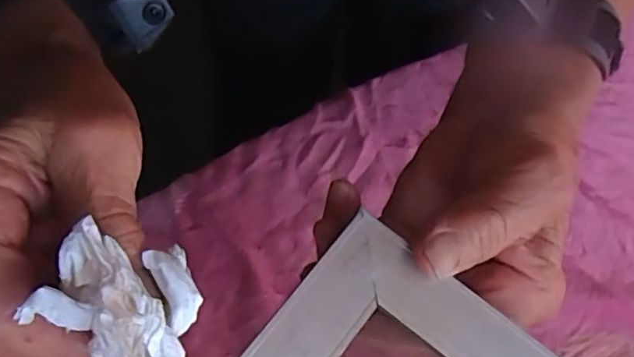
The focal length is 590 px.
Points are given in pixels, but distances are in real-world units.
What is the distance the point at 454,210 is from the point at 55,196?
0.150 metres

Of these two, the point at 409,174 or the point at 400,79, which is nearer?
the point at 409,174

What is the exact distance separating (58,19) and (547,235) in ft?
0.786

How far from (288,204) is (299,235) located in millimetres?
27

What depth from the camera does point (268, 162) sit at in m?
0.489

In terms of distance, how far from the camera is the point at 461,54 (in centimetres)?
56.2

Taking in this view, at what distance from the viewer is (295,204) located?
0.475 meters

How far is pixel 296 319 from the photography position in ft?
0.700

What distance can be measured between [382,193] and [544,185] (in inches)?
9.75

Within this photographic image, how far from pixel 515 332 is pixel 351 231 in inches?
2.90

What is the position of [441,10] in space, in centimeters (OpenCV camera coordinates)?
(12.6, -17.2, 62.2)

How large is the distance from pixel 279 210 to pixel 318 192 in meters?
0.035

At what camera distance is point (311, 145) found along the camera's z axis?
1.630 feet

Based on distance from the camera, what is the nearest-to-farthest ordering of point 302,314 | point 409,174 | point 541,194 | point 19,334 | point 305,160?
point 19,334
point 302,314
point 541,194
point 409,174
point 305,160

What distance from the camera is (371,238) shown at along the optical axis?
233 millimetres

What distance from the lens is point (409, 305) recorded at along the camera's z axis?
227 millimetres

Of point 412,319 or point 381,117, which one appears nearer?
point 412,319

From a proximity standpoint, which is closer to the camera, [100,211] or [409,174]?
[100,211]

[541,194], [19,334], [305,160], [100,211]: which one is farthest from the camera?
[305,160]

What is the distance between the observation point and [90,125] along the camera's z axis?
19.4 cm

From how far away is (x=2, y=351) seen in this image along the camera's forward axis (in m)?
0.170

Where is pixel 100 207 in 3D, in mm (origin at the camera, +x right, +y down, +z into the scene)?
(-73, 10, 193)

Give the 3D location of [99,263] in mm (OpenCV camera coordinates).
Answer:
(-66, 26, 173)
